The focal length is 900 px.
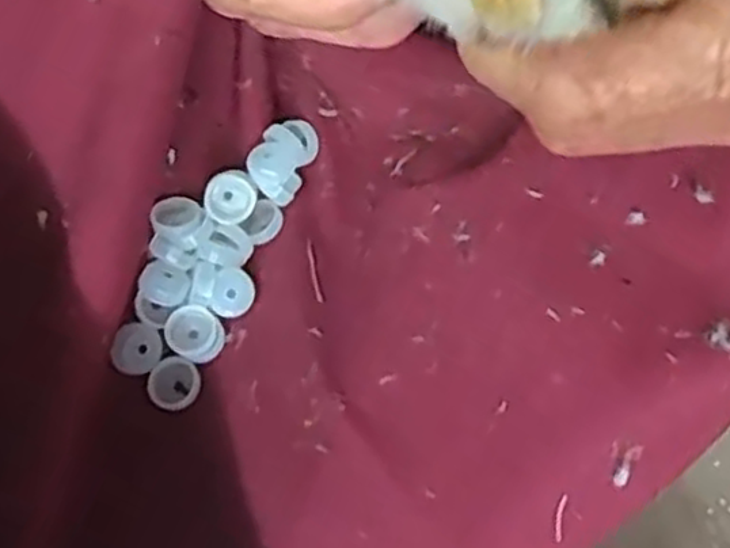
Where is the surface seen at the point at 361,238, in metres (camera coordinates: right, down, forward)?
(-0.001, -0.012, 0.298)

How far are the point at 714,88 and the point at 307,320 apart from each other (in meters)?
0.156

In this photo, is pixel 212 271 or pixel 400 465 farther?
pixel 212 271

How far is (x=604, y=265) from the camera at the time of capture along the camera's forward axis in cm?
27.0

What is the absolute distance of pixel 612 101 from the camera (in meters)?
0.169

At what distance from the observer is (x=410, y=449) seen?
260mm

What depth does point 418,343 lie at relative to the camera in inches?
10.54

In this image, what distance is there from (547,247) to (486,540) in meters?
0.083

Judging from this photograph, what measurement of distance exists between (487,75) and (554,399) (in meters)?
0.109

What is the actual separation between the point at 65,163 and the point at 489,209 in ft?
0.434

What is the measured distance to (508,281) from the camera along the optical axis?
265 millimetres

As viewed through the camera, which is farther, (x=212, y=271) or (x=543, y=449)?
(x=212, y=271)

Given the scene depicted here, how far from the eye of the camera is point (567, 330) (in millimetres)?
261

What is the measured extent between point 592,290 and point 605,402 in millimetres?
31

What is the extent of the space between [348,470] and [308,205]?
94 mm

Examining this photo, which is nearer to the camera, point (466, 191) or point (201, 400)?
point (466, 191)

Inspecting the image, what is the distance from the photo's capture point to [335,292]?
291 mm

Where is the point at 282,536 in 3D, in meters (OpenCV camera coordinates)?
(-0.024, 0.073, 0.267)

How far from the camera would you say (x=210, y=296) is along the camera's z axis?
11.90 inches

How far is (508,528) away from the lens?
256 millimetres

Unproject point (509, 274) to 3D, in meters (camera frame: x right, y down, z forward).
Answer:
(0.042, 0.000, 0.265)
